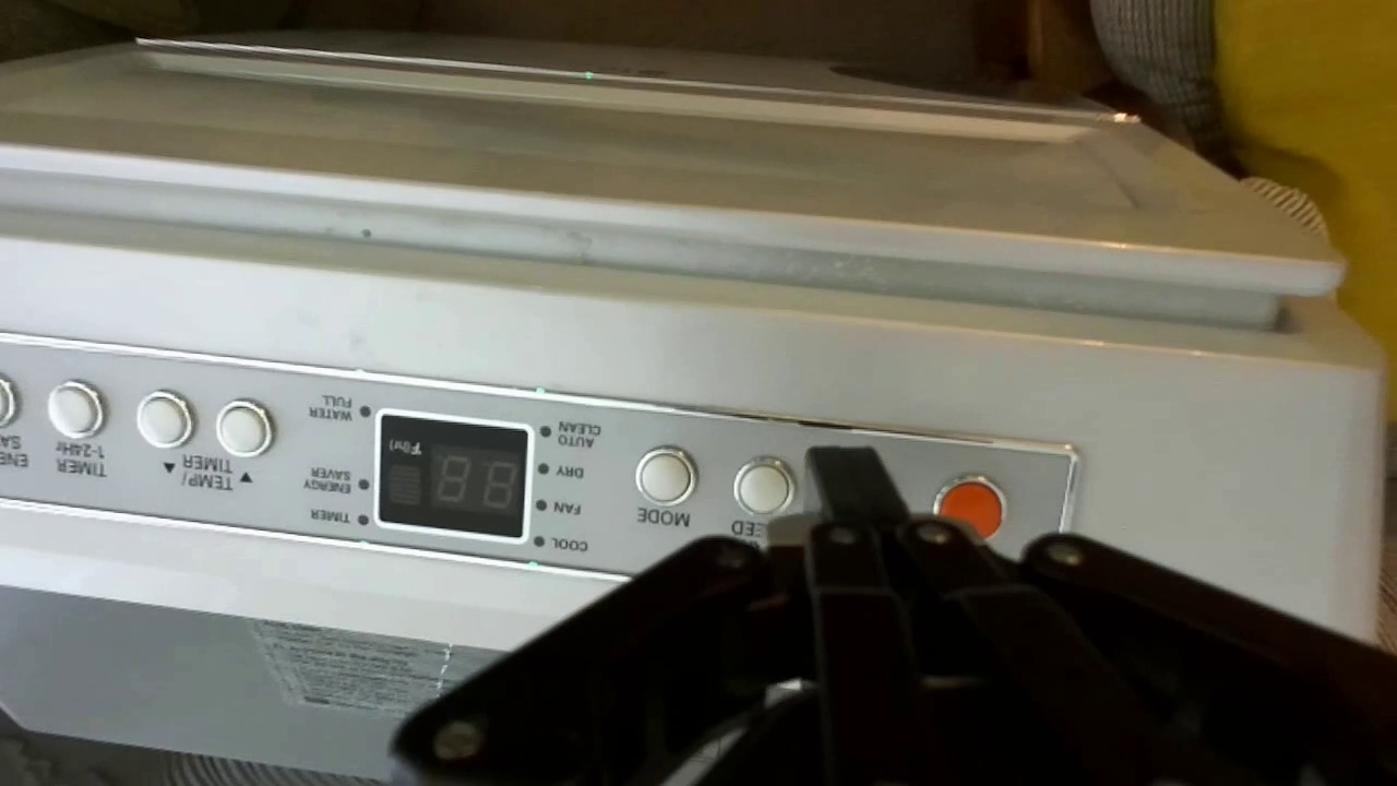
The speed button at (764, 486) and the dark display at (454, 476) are 83mm apart.
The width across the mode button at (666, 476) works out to 16mm.
